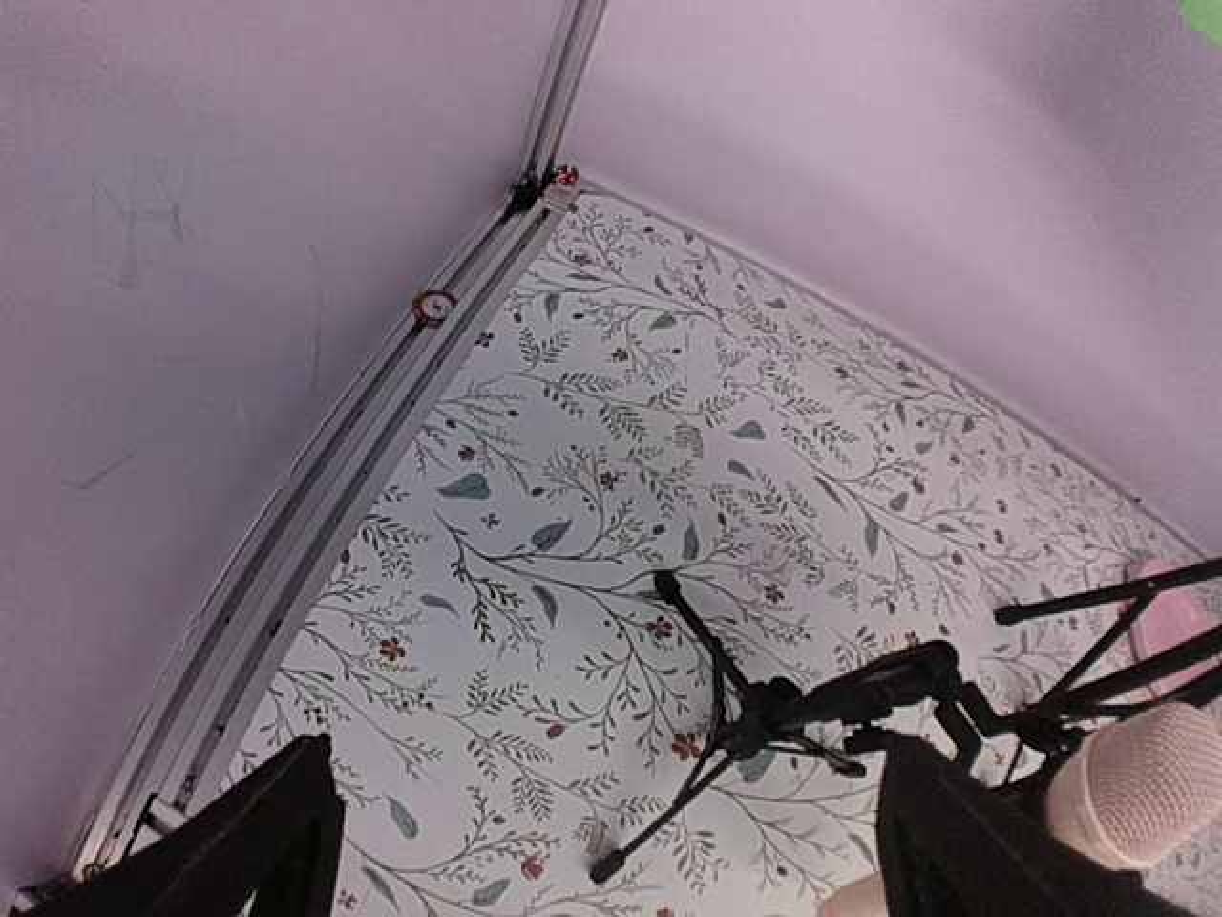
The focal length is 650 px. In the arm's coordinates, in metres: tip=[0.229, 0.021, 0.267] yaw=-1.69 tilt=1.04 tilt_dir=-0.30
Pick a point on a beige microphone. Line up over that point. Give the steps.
Beige microphone: at (1127, 791)
Spot straight below the gripper: (458, 801)
Gap right in the image ≈ 0.153 m
Gap up in the image ≈ -0.020 m
Image right, in the arm's axes = (cos(yaw), sin(yaw)) = (cos(-1.69), sin(-1.69)) = (-0.119, -0.993)
Image up, in the arm's axes = (-sin(yaw), cos(yaw)) = (0.993, -0.119)
Move = gap right · image right + gap up · image up = 0.153 · (-0.119, -0.993) + (-0.020) · (0.993, -0.119) = (-0.038, -0.150) m
Goal = tip + move = (0.229, 0.021) + (-0.038, -0.150) = (0.191, -0.129) m
Distance to move = √((-0.038)² + (-0.150)²) = 0.155 m
Lined up before moving (within 0.02 m)? 0.155 ≥ 0.02, so no
